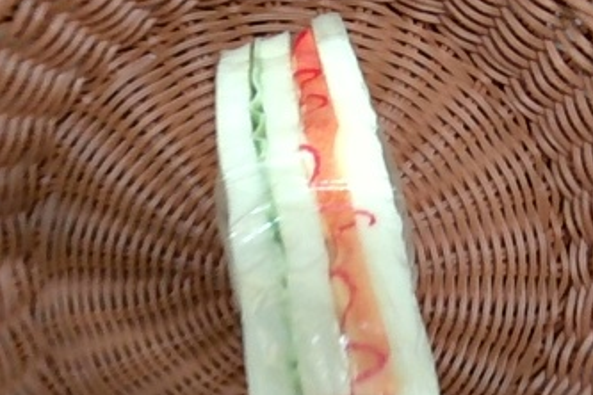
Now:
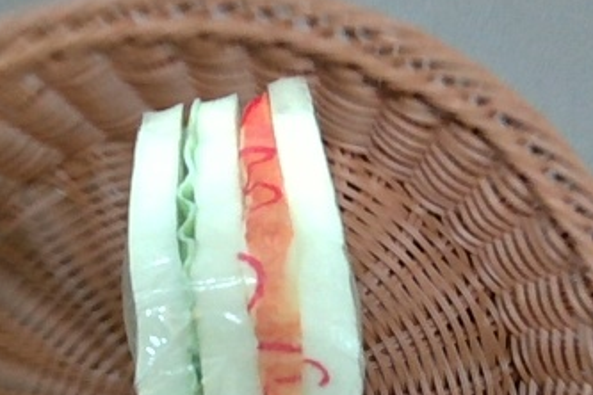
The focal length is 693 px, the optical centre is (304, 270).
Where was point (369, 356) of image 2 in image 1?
[434, 213]
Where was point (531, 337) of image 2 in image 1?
[584, 198]
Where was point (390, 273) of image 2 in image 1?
[455, 137]
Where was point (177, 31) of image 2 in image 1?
out of view
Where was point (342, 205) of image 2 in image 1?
[414, 70]
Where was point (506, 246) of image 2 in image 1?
[567, 109]
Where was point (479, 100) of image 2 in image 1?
out of view
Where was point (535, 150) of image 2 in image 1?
out of view
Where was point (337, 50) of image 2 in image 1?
out of view
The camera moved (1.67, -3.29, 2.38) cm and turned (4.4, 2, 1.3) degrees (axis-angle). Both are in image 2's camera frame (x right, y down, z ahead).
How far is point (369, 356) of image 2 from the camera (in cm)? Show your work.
In image 1: (434, 213)
Lens distortion: small
Without the rotation = (434, 213) rotated by (-4.4, -2, -1.3) degrees = (408, 264)
Parallax in y = 264 - 356 = -92 px
Pixels from centre = 264 - 270 = -6 px
Depth = (focal length * move down - pixels from centre * move ahead) / parallax = (693 * (-3.29) - (-6) * 2.38) / (-92) = (-2279.97 - (-14.28)) / (-92) = -2265.69 / (-92) = 24.6 cm
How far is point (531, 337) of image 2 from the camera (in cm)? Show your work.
In image 1: (584, 198)
Lens distortion: small
Without the rotation = (584, 198) rotated by (-4.4, -2, -1.3) degrees = (554, 246)
Parallax in y = 246 - 337 = -91 px
Pixels from centre = 246 - 270 = -24 px
Depth = (focal length * move down - pixels from centre * move ahead) / parallax = (693 * (-3.29) - (-24) * 2.38) / (-91) = (-2279.97 - (-57.12)) / (-91) = -2222.85 / (-91) = 24.4 cm
